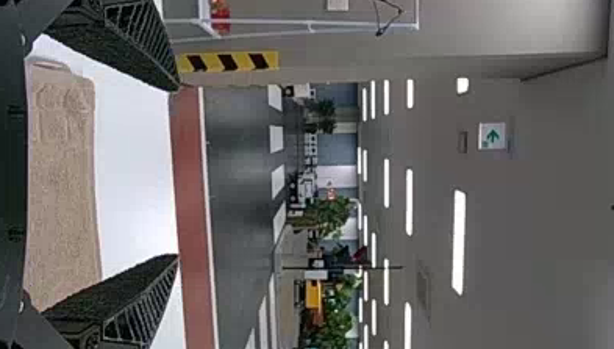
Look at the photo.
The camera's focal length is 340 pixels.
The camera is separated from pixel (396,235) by 7.75 m.
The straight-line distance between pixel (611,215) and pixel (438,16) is 1.51 m.
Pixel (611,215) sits 1.90 m from the camera.
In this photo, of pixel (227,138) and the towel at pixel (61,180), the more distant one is pixel (227,138).
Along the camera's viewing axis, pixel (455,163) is 4.18 m out.
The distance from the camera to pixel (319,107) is 11.33 m.
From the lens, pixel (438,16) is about 1.91 m away.
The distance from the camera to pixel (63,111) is 0.34 m.
